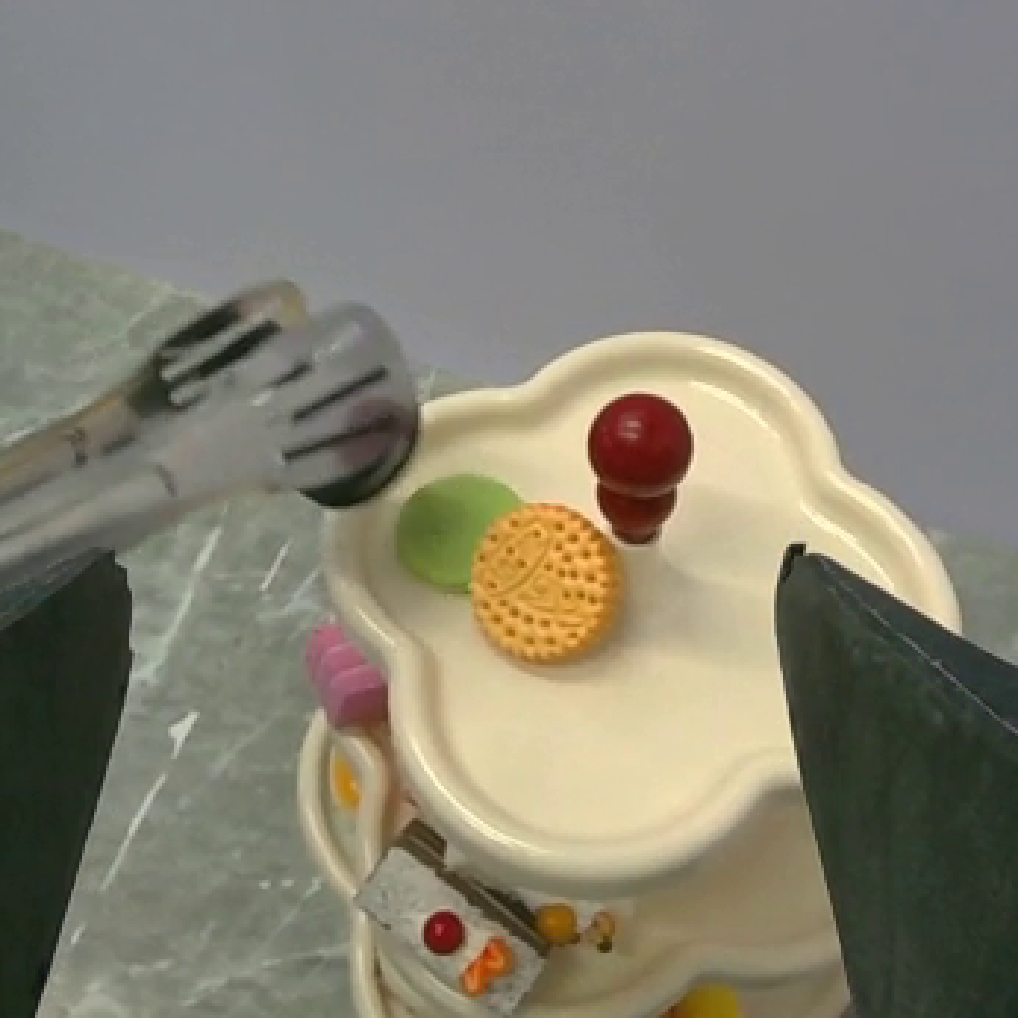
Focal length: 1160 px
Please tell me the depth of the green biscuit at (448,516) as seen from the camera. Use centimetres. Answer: 38.6 centimetres
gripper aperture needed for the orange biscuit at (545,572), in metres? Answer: 0.047 metres
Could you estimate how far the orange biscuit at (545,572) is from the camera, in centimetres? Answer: 35.3 centimetres
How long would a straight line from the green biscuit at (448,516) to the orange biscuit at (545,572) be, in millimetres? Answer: 48 millimetres
